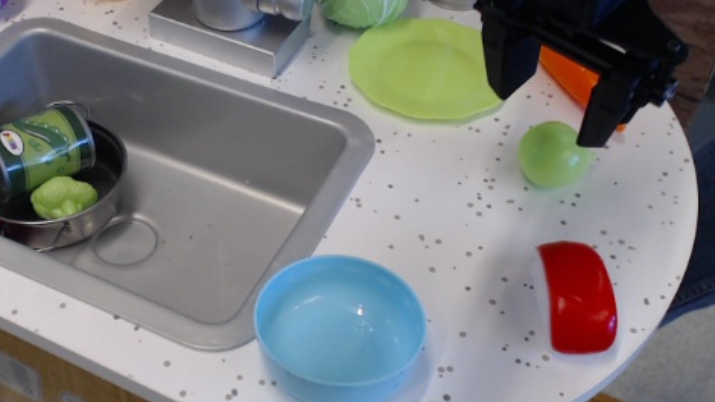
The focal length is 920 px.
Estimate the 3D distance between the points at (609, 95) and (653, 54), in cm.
2.8
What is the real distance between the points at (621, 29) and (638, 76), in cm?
2.1
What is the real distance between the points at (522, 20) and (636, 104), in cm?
6.5
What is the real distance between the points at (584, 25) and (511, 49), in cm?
5.2
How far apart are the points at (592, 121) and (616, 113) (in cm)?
1.6
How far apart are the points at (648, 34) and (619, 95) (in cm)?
2.8
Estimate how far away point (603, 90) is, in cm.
40.3
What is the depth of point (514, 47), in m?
0.444
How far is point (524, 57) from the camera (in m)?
0.457
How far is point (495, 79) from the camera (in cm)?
45.7
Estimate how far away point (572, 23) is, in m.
0.396
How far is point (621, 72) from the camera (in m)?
0.395
